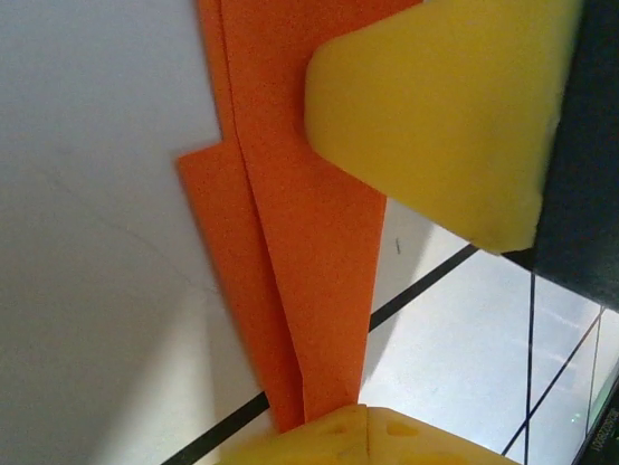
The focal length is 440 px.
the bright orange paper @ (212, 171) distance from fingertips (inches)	2.4
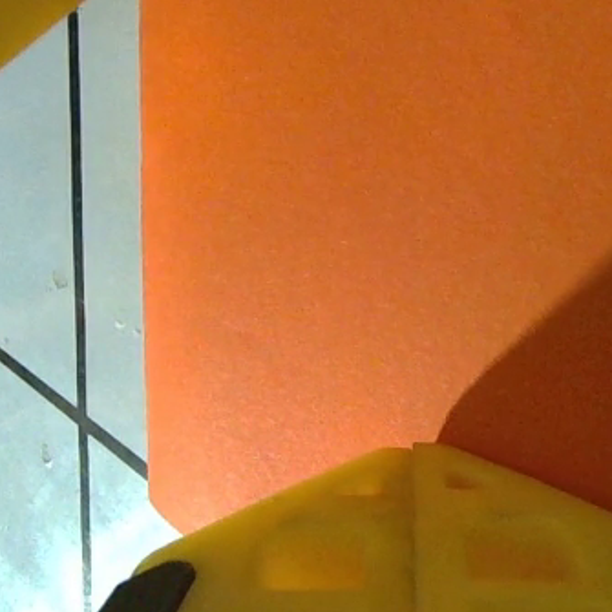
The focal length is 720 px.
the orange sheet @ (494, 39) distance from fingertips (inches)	2.2
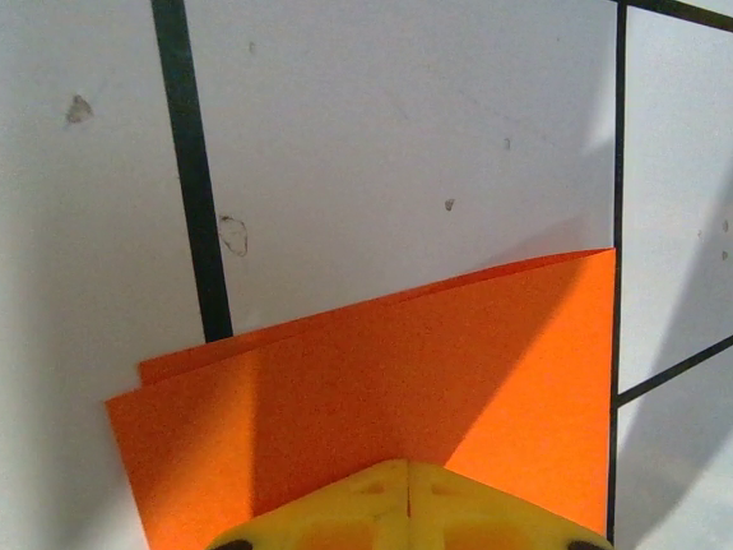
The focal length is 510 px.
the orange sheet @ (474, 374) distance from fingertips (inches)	1.0
